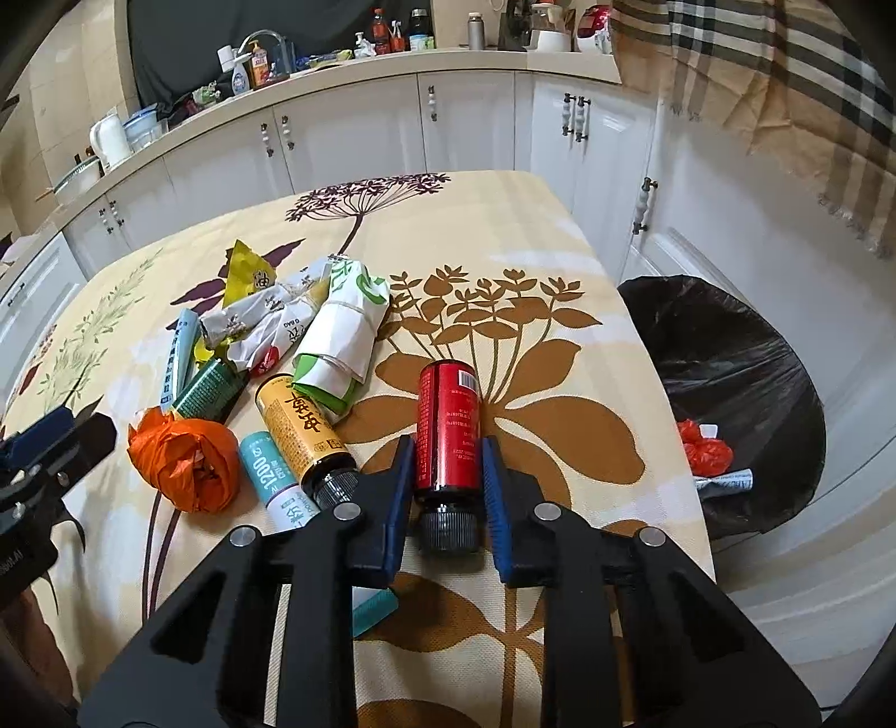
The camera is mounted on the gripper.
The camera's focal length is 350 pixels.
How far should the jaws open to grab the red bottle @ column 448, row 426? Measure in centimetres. 2.1 cm
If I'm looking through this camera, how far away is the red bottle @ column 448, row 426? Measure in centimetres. 11.4 cm
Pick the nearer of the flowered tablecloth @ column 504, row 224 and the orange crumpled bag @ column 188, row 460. the orange crumpled bag
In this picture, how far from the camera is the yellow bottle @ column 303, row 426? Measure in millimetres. 117 mm
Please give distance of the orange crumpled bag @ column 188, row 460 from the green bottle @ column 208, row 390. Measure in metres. 0.048 m
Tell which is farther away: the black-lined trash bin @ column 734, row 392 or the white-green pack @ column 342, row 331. the black-lined trash bin
